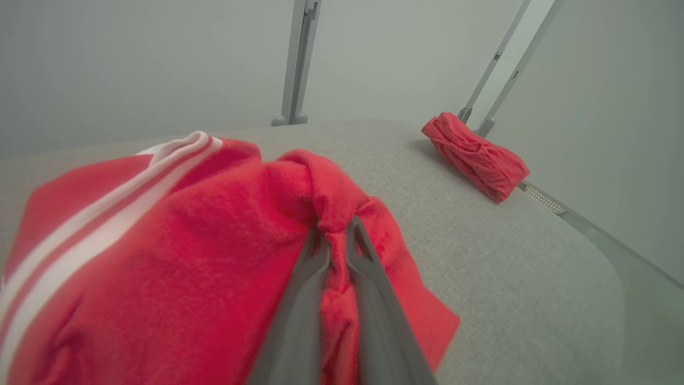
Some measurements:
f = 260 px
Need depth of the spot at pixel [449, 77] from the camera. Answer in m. Close to 1.006m.
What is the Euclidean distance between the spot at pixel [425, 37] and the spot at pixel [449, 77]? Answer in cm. roughly 26.7cm
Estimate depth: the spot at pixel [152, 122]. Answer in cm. About 51.1cm from the camera.
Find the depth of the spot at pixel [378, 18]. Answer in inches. Approximately 26.2in.
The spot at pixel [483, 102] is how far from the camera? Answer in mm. About 1169mm.
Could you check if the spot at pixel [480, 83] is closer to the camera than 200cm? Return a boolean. true
